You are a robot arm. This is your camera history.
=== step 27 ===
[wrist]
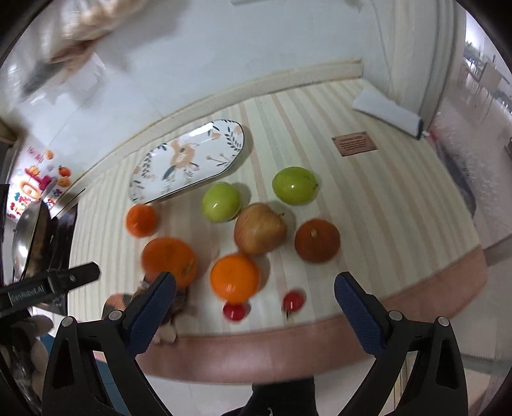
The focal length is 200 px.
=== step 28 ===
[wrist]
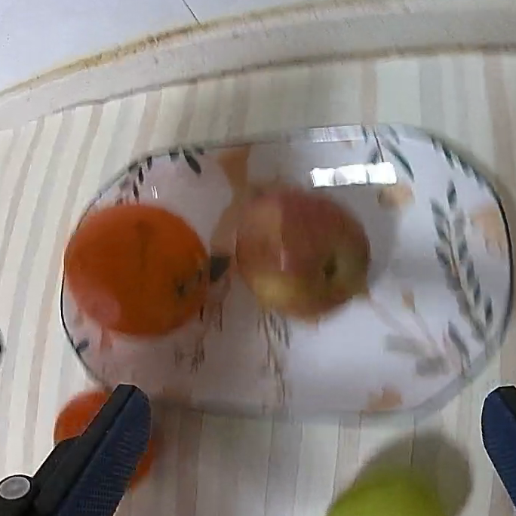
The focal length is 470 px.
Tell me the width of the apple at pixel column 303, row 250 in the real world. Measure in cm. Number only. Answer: 6.4
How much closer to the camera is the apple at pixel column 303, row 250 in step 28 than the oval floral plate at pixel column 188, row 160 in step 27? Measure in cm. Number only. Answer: 17.1
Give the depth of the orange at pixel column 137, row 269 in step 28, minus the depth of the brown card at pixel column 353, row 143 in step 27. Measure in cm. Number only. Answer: -7.8
